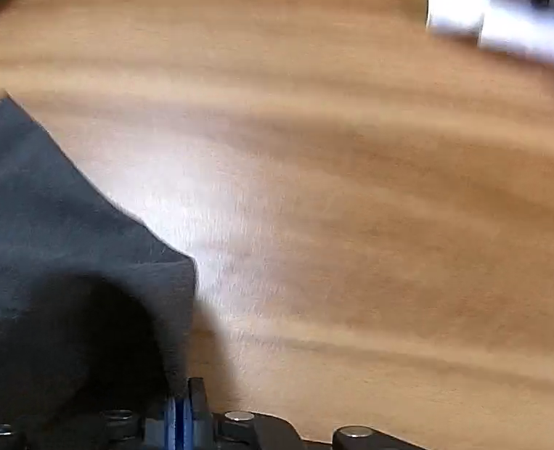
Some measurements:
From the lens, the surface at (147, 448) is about 8.9 centimetres away.
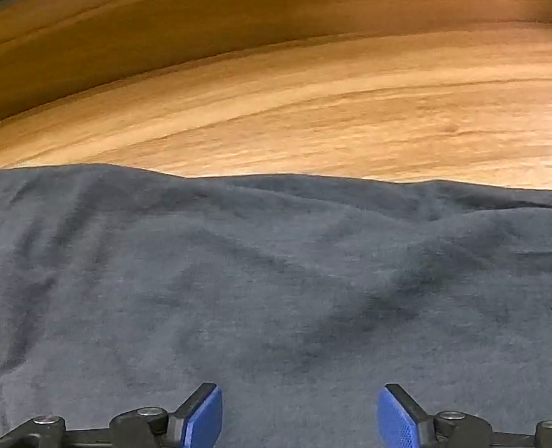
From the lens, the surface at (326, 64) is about 41.2 centimetres away.
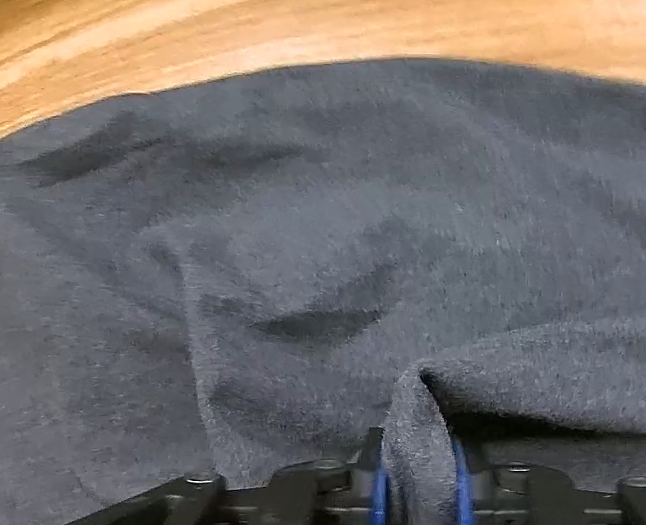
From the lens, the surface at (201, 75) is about 24.6 centimetres away.
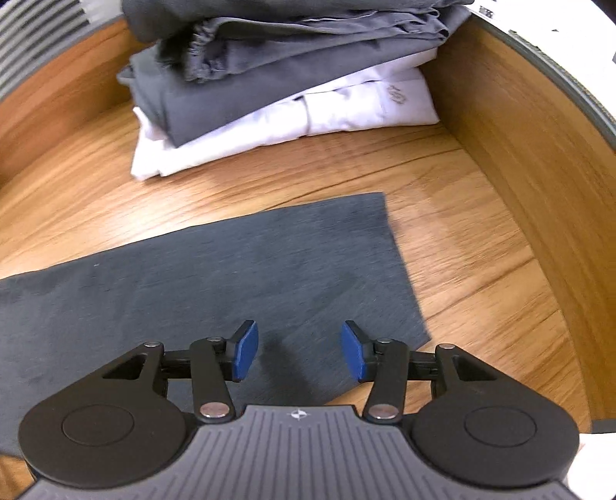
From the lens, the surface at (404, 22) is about 15.0 centimetres away.
